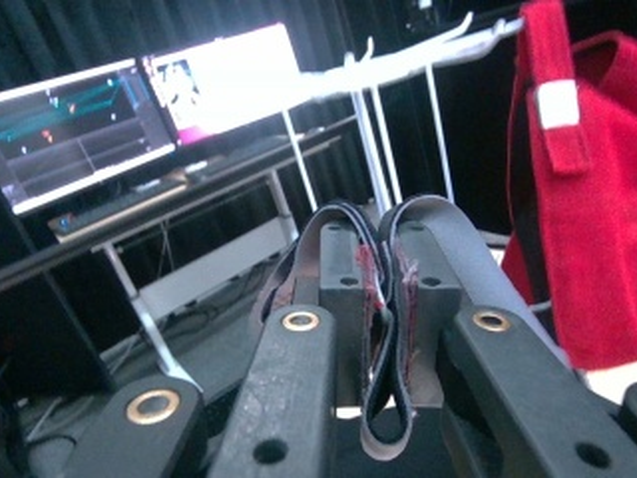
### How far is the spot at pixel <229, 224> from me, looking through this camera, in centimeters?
Roughly 217.4cm

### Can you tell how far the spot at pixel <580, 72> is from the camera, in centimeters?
Roughly 26.1cm

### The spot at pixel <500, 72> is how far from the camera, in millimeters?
Roughly 1421mm

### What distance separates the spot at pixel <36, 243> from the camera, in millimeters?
Roughly 1447mm

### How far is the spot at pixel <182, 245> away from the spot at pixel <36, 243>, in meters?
Roughly 0.671m

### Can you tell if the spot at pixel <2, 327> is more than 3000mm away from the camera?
No

